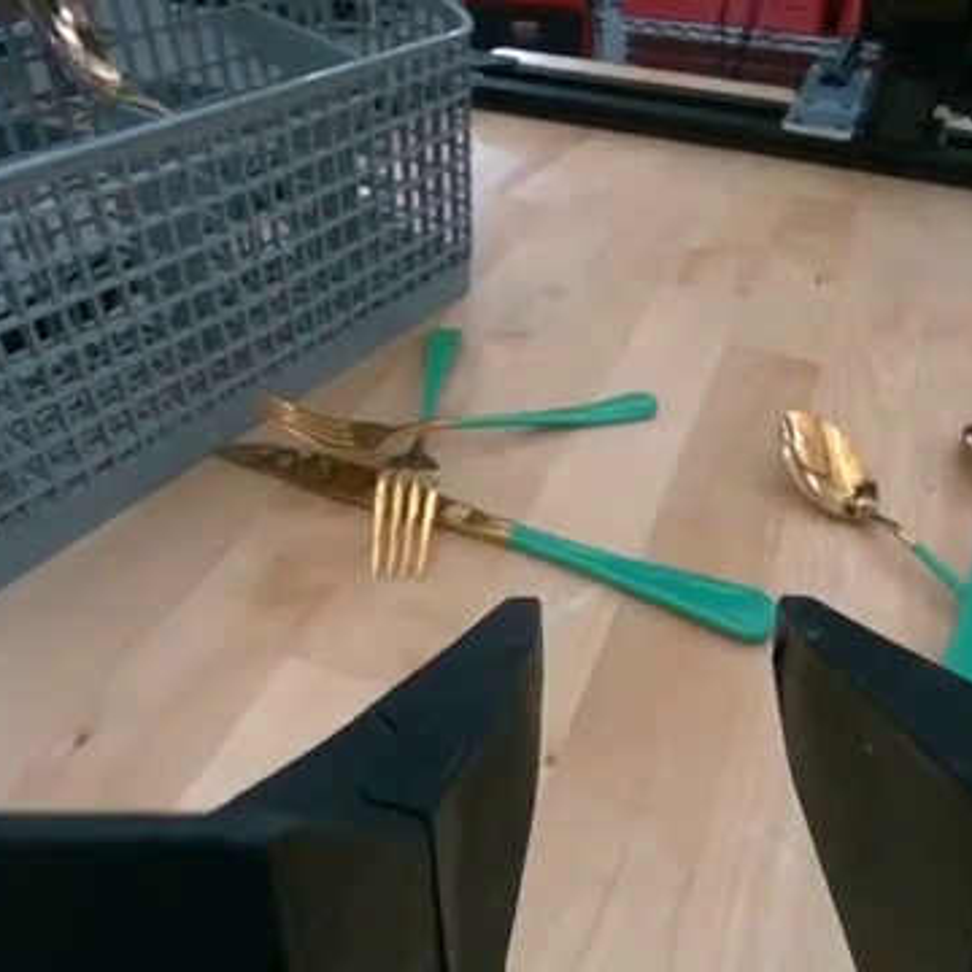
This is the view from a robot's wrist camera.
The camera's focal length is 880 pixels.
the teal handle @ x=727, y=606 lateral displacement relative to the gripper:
Right by 0.04 meters.
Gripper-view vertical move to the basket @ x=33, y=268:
Up.
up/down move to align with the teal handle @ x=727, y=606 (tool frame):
Down by 0.08 meters.
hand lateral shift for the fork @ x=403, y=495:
Left by 0.08 meters.
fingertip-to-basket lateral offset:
Left by 0.18 meters.
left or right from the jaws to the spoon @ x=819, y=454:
Right.
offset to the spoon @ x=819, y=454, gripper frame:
Right by 0.09 meters, then down by 0.05 meters, then forward by 0.24 meters.
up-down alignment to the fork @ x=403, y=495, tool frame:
Down by 0.06 meters.
